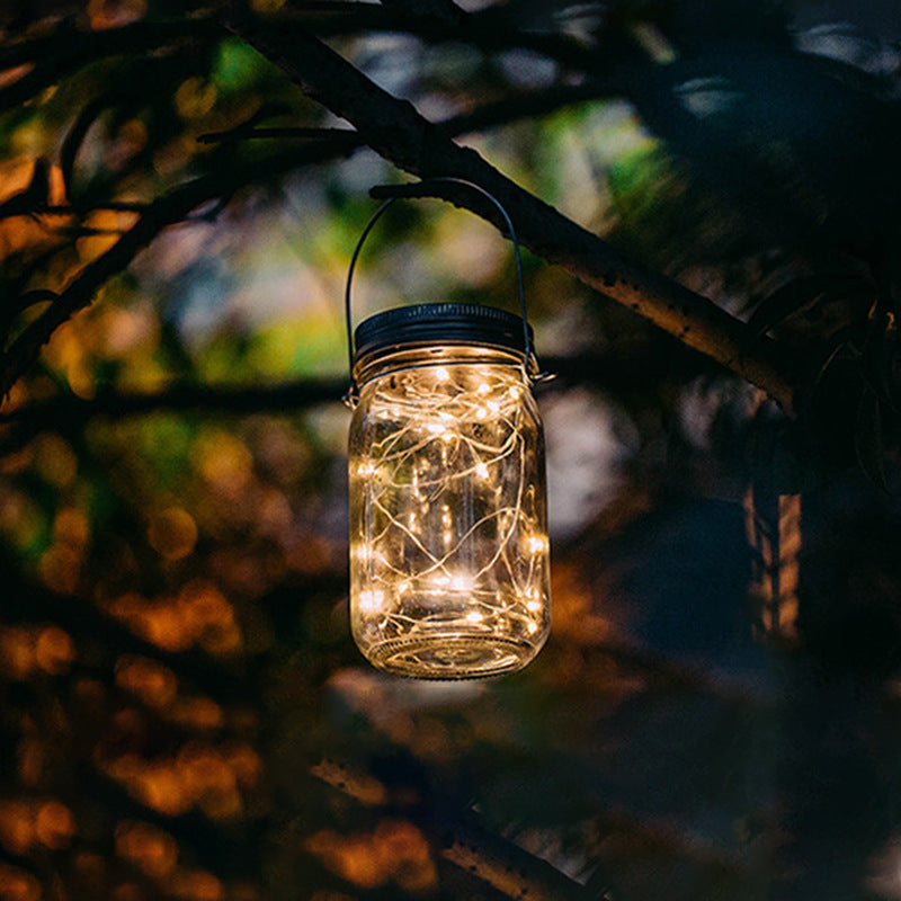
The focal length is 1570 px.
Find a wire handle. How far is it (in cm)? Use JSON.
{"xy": [369, 228], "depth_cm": 65.2}
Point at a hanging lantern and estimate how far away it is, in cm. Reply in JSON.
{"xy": [447, 490], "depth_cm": 63.0}
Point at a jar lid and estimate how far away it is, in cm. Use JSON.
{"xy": [439, 328], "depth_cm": 59.3}
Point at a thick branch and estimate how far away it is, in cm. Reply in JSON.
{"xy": [526, 208], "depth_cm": 67.1}
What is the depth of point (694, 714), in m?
0.649
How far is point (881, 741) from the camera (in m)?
0.635
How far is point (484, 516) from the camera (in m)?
0.625
